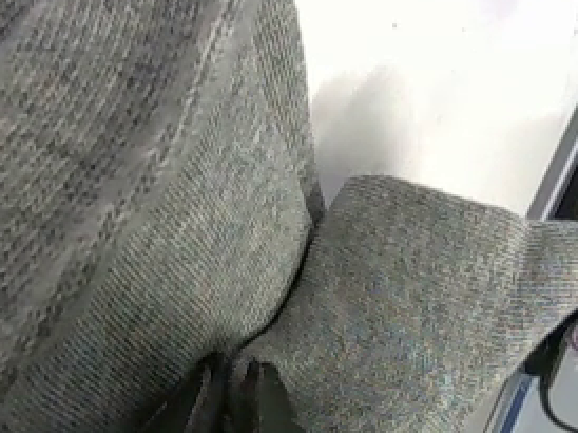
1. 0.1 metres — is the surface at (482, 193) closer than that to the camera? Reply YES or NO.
NO.
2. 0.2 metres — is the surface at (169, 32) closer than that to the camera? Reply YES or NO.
YES.
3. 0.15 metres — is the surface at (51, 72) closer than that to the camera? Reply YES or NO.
YES.
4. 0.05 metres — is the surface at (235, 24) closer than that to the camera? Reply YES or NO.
NO.
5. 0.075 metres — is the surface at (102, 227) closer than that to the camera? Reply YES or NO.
NO.
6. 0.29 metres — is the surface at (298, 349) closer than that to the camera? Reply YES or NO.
YES.
